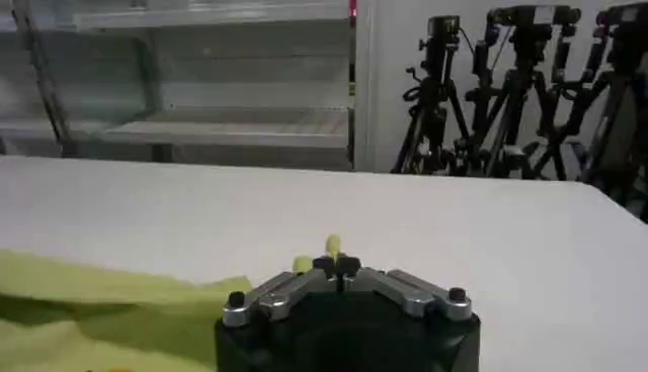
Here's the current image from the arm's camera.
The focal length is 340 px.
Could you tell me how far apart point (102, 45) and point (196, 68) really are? 335 millimetres.
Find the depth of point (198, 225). 433 millimetres.
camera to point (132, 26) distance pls 1020 millimetres.
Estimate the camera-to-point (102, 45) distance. 1245 millimetres.
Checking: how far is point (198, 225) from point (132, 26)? 916 millimetres.
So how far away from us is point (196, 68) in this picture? 1396 millimetres.
